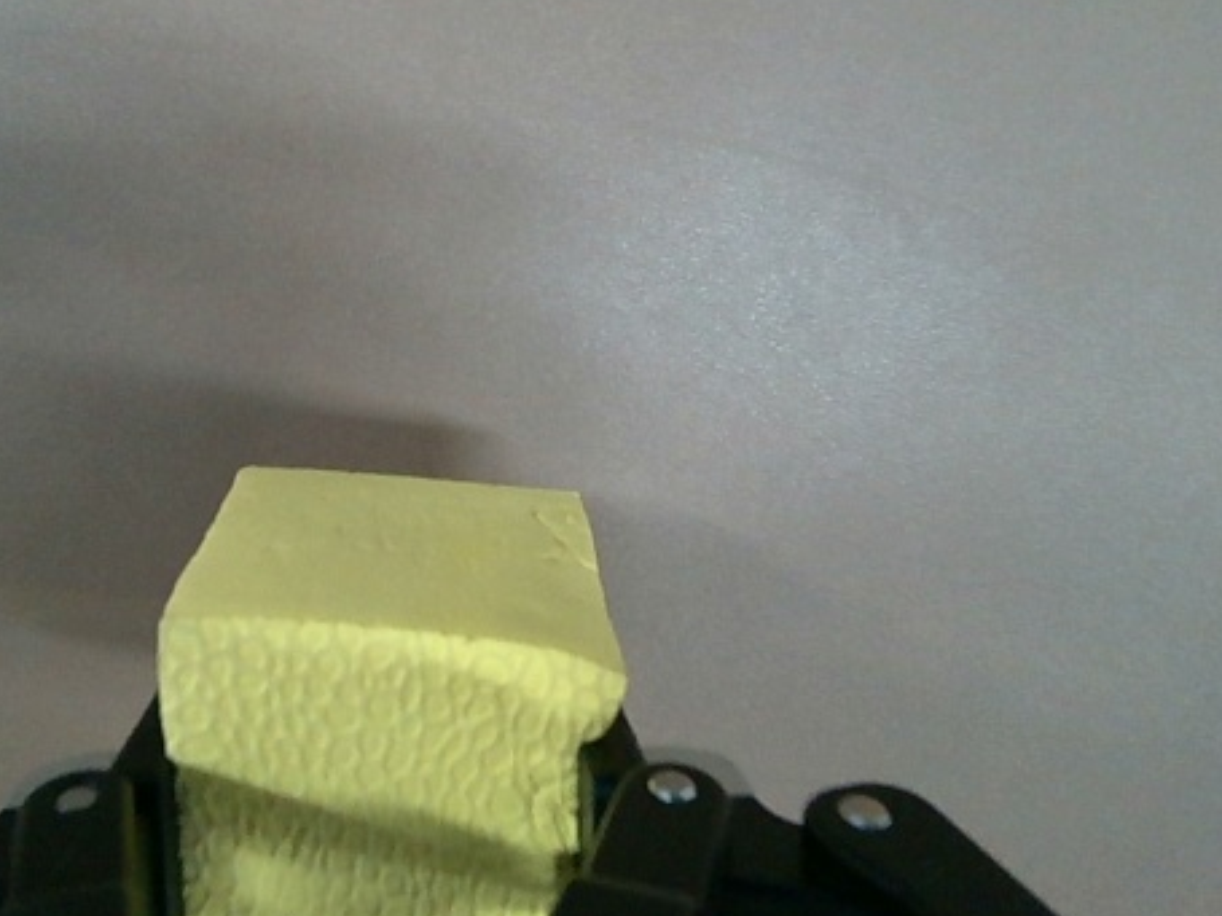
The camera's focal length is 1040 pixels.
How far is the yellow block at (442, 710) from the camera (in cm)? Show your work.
True size: about 5.3 cm
Edges: (162, 710), (616, 710)
Apparent size = 616 - 162 = 454 px
Distance from the camera = focal length * true size / apparent size = 1040 * 5.3 / 454 = 12.1 cm
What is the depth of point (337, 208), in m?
0.221
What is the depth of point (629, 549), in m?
0.228
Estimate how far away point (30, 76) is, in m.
0.217
